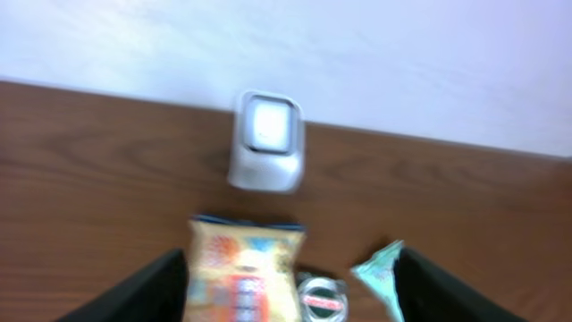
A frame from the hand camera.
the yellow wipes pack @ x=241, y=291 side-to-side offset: Left: 5.1 cm
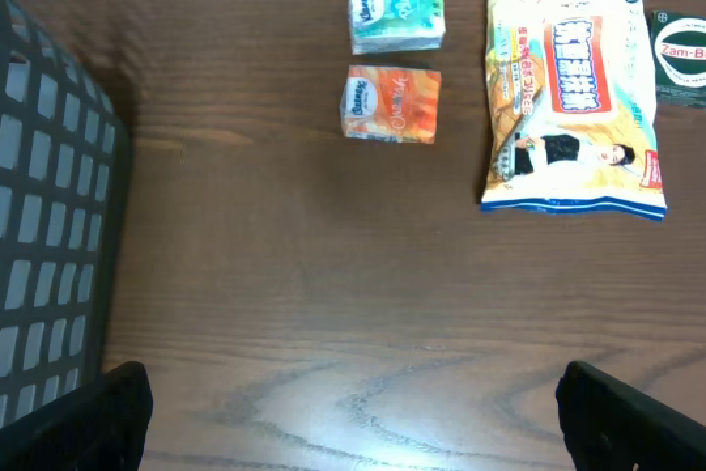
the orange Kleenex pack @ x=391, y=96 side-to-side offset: Right: 3.2 cm
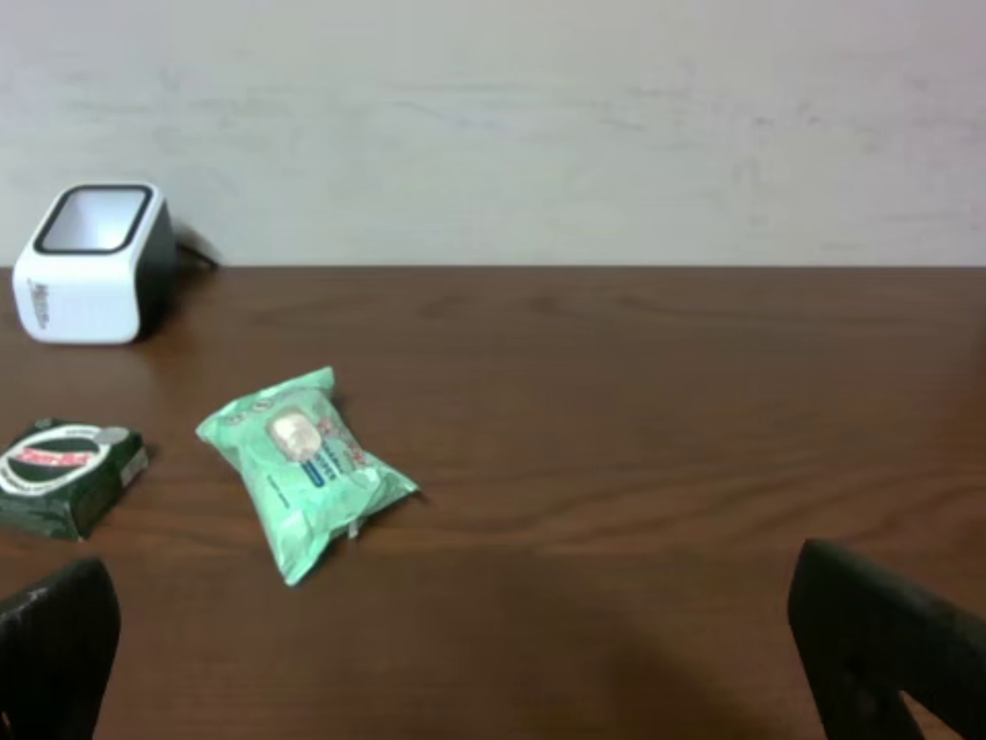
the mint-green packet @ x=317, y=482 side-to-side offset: Left: 5.8 cm
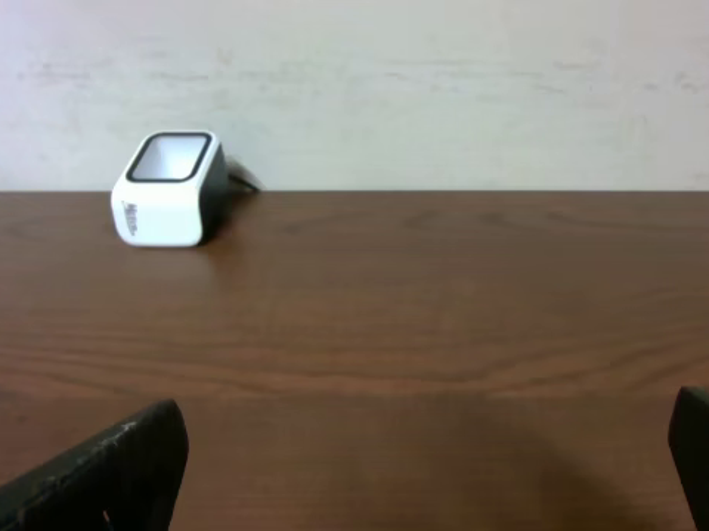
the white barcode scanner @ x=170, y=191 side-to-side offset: Left: 24.0 cm
